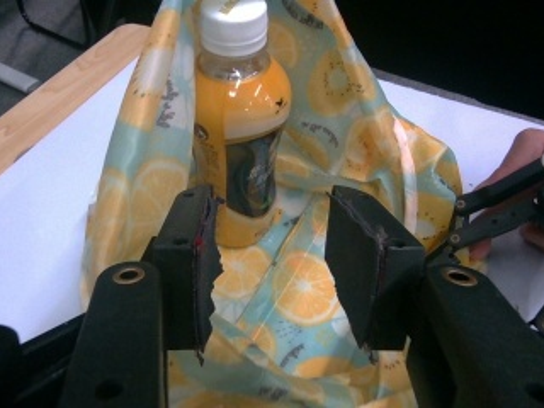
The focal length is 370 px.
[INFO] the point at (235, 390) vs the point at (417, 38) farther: the point at (417, 38)
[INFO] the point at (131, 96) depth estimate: 4.7 inches
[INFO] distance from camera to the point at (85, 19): 50.9 inches
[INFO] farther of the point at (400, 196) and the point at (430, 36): the point at (430, 36)
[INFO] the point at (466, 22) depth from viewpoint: 42.5 inches
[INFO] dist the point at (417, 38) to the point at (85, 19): 45.2 inches
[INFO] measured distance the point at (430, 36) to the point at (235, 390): 50.1 inches
